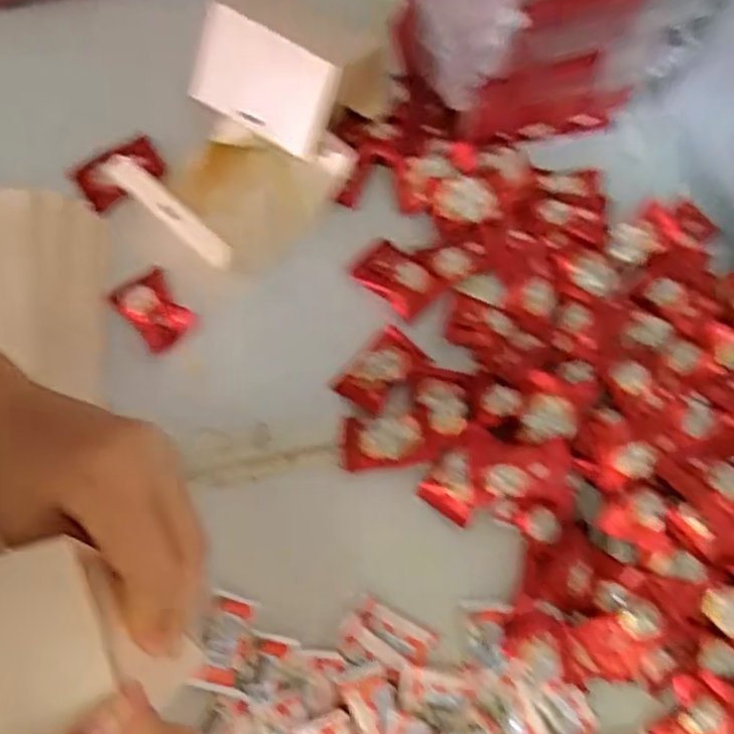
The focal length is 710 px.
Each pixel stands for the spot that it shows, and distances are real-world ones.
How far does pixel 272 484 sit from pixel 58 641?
0.36 m

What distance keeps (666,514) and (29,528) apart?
49.6 cm

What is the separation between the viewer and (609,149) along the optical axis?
828 mm

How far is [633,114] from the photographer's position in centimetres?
84.2

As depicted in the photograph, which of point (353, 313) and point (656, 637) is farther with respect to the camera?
point (353, 313)

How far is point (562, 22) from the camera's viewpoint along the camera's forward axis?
68.6 cm

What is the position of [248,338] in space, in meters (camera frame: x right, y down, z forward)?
(-0.106, -0.017, 0.659)

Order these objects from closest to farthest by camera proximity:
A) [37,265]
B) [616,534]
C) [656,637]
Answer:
[656,637], [616,534], [37,265]

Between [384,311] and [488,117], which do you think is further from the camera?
[488,117]

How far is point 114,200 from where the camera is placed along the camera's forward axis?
2.179ft

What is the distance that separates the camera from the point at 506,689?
517 mm

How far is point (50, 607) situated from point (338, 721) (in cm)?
31.4

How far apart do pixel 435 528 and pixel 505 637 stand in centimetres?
10.5

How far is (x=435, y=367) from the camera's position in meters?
0.66

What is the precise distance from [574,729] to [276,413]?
13.91 inches

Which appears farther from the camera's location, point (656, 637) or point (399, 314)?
point (399, 314)

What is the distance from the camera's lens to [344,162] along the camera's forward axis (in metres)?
0.69

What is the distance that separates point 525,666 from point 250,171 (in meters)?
0.48

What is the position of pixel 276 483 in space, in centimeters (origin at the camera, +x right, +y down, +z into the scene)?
(-7.5, 10.1, 58.2)

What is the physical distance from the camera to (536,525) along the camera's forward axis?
0.59m

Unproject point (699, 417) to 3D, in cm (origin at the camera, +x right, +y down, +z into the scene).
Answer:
(27.4, 5.0, 60.9)

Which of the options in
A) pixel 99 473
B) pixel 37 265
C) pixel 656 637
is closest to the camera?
pixel 99 473

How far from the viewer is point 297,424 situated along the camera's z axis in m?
0.62
